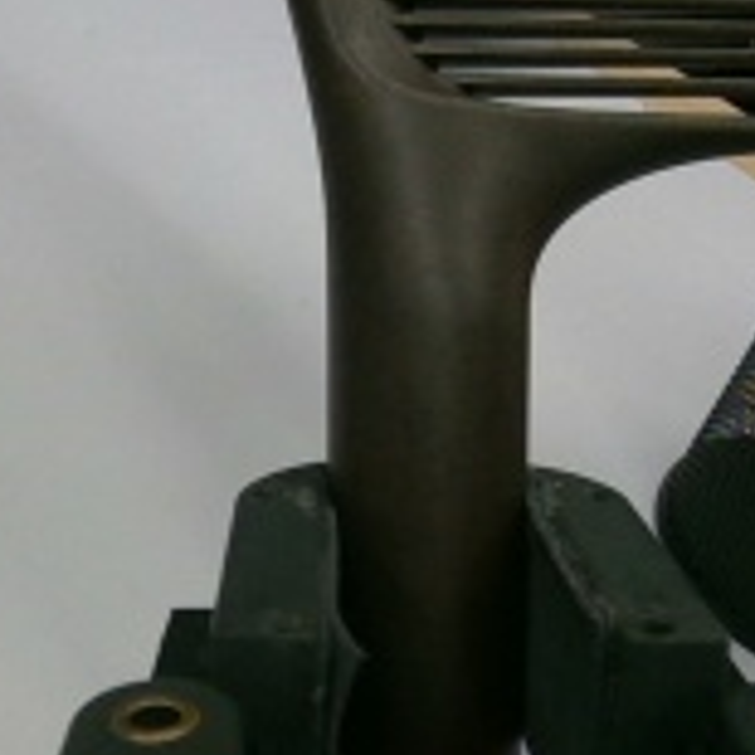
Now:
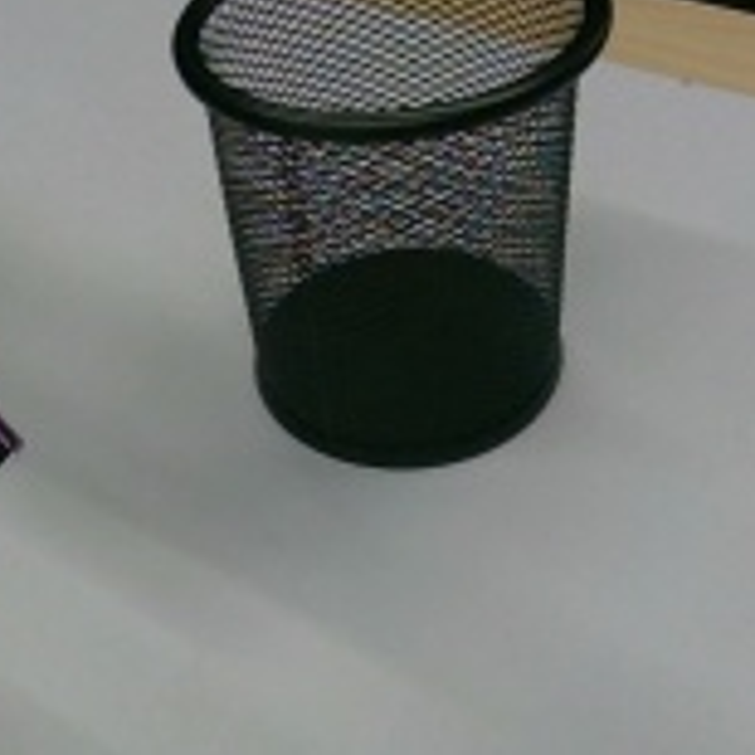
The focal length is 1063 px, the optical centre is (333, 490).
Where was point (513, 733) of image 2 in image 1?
out of view
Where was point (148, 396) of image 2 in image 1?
hidden
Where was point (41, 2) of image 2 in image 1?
hidden
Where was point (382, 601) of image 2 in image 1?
out of view
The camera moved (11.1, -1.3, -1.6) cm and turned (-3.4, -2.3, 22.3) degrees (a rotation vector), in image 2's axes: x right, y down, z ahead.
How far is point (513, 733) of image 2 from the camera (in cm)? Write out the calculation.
In image 1: out of view, so can't triangulate
Depth by eye ≈ 21.5 cm
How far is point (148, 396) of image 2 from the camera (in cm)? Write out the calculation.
In image 1: hidden, so can't triangulate
Depth by eye ≈ 29.1 cm
